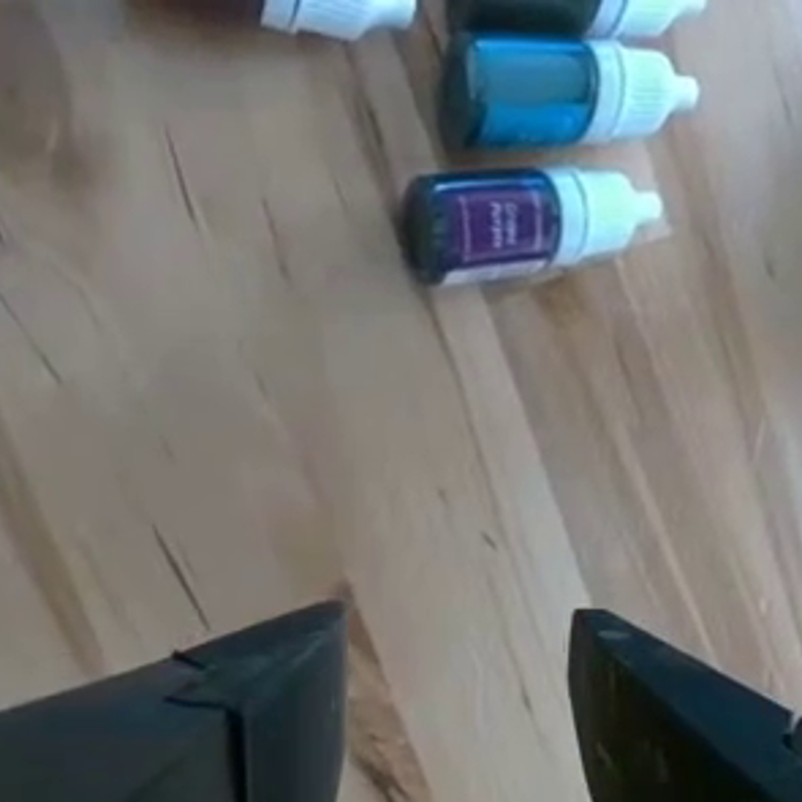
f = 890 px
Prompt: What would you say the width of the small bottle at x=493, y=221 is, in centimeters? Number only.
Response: 1.7

